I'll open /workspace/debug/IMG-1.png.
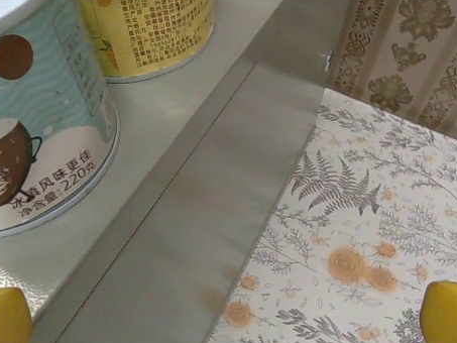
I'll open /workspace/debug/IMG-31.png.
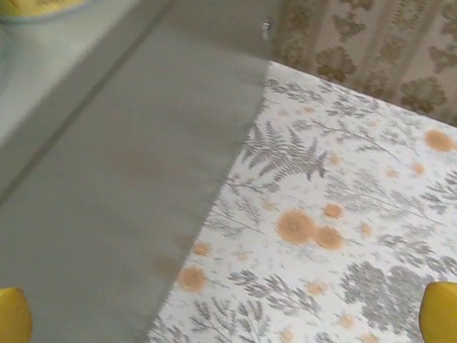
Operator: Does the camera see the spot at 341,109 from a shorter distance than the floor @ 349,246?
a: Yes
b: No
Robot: b
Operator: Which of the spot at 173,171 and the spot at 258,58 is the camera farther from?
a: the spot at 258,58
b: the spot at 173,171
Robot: a
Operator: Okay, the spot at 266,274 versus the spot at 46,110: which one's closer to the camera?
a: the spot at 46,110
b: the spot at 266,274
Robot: a
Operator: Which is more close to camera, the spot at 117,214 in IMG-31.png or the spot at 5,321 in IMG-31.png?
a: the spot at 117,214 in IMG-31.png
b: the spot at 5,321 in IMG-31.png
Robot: b
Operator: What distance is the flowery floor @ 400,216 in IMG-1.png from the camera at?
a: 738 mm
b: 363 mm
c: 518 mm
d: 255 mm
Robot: c
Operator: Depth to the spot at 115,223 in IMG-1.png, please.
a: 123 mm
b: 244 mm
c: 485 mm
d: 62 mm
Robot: a
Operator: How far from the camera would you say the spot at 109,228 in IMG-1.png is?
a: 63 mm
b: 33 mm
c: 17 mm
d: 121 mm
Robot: d
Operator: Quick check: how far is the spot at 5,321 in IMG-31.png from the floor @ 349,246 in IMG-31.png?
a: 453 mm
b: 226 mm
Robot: a
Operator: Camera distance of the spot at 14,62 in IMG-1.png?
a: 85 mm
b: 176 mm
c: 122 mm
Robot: a
